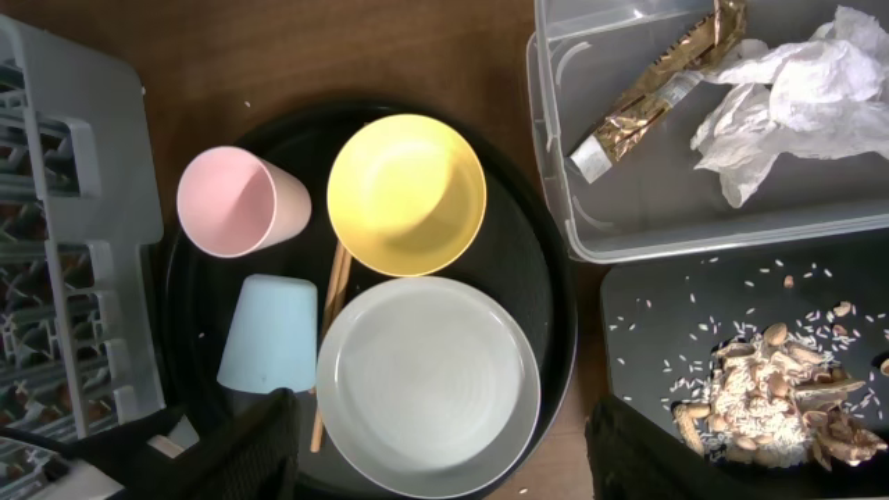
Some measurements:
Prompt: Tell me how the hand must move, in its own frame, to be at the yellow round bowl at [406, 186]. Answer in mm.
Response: left by 31 millimetres, down by 38 millimetres, forward by 292 millimetres

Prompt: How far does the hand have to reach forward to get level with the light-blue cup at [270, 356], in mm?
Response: around 216 millimetres

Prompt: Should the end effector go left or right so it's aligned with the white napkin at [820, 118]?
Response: right

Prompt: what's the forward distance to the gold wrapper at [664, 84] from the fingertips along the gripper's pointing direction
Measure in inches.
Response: around 11.0 inches

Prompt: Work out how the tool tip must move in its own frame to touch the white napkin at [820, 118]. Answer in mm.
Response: right by 262 millimetres, up by 25 millimetres, forward by 249 millimetres

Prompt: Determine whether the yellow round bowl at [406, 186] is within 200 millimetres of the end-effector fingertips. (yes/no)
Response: no

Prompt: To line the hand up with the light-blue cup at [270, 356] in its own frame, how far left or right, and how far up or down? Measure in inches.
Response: left by 5.4 inches, down by 6.1 inches

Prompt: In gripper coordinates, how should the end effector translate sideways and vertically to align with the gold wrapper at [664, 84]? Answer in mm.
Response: right by 163 millimetres, up by 45 millimetres

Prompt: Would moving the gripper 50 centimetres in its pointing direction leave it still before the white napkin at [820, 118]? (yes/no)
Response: no

